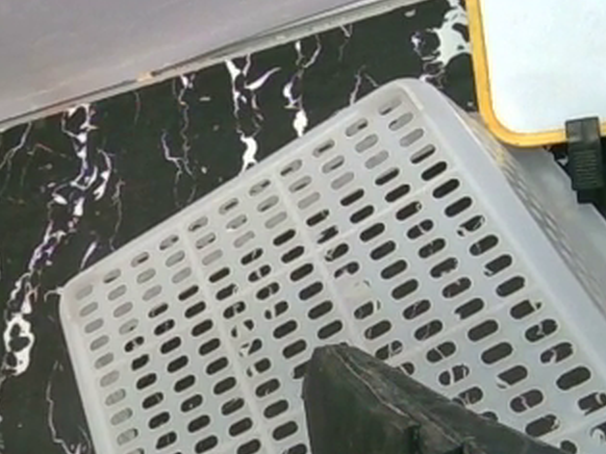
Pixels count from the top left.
the depth at the spot at pixel <70, 197>?
(1) 44.5 in
(2) 21.7 in
(3) 186.7 in
(4) 91.1 in
-> 2
What distance separates the spot at pixel <508, 316> from the camera?
(1) 6.1 in
(2) 12.0 in
-> 2
Can you tell me which is farther away, the spot at pixel <164, 75> or the spot at pixel <137, 424>?
(1) the spot at pixel <164, 75>
(2) the spot at pixel <137, 424>
-> 1
Which is further off, the spot at pixel <50, 299> or the spot at pixel <470, 283>?
(1) the spot at pixel <470, 283>
(2) the spot at pixel <50, 299>
-> 2
